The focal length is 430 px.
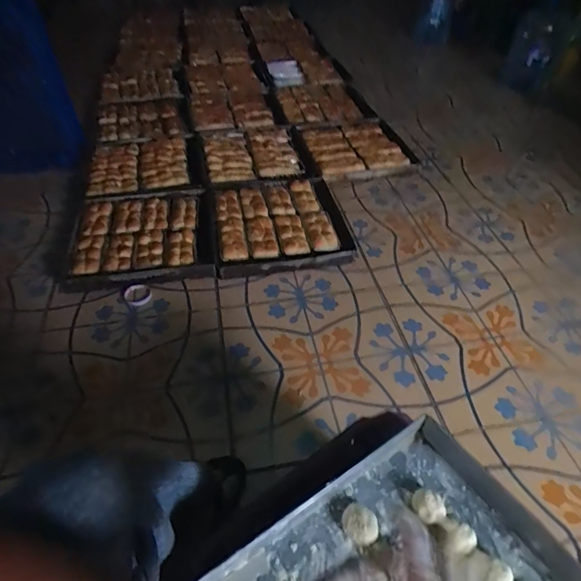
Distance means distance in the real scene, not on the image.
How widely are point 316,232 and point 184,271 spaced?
1.476 ft

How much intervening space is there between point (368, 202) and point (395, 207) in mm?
112

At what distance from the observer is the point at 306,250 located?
1387mm

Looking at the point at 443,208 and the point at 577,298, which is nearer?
the point at 577,298

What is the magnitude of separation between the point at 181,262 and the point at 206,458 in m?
0.63

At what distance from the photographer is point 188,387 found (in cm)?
111.4

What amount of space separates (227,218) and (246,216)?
0.07 meters

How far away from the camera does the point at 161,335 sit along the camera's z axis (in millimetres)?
1219

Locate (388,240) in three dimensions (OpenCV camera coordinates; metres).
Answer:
(0.348, -0.177, 1.525)

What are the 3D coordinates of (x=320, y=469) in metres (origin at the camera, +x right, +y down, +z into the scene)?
(0.047, 0.286, 0.683)

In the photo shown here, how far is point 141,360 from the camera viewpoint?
3.792 ft

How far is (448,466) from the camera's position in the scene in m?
0.67

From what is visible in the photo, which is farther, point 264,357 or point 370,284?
point 370,284

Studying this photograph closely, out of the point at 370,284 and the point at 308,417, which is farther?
the point at 370,284

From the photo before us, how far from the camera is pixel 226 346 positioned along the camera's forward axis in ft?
3.90

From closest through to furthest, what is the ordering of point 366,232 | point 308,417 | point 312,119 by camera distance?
point 308,417 → point 366,232 → point 312,119

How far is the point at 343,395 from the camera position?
3.516ft

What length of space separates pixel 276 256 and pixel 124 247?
0.50m

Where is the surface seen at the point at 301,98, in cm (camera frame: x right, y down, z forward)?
(5.5, -96.6, 215.4)

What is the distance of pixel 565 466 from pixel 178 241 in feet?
4.02

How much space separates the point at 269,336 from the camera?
3.979 ft

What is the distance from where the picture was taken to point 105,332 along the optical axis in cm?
124.0

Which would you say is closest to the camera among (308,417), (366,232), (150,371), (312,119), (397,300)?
(308,417)
